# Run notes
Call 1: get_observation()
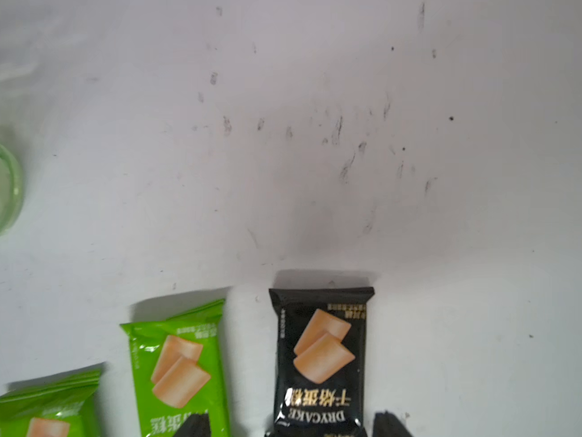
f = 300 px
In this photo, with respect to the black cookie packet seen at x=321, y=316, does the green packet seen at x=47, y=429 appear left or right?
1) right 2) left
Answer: 2)
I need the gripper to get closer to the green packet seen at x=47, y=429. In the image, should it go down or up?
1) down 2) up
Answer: 1)
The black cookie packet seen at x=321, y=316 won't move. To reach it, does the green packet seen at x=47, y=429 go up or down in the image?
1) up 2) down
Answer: 1)
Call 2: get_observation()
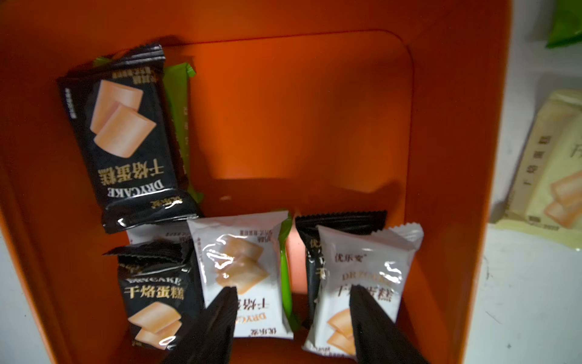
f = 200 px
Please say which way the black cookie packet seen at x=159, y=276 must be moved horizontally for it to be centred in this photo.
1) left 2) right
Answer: 2)
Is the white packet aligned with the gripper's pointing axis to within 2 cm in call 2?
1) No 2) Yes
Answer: 1)
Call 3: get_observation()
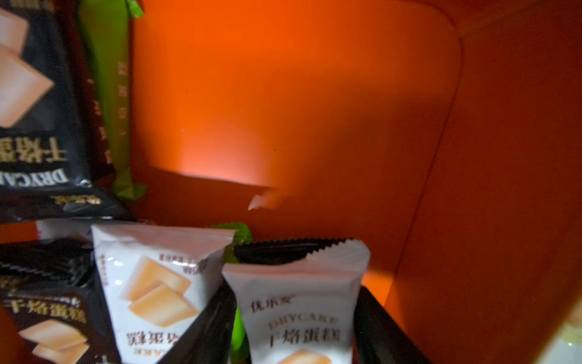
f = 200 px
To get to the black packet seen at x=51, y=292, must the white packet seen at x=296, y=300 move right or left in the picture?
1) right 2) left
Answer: 2)
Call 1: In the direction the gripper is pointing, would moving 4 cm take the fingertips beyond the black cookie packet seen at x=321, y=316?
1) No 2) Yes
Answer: 1)
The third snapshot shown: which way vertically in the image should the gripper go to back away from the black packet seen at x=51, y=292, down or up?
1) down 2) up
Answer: 1)
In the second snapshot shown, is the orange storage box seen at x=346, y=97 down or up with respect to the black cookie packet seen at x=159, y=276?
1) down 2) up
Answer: 2)
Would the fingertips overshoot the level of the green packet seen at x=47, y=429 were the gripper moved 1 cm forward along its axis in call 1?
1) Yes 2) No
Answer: 2)
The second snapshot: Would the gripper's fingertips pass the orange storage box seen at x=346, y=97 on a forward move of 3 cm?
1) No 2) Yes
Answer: 1)
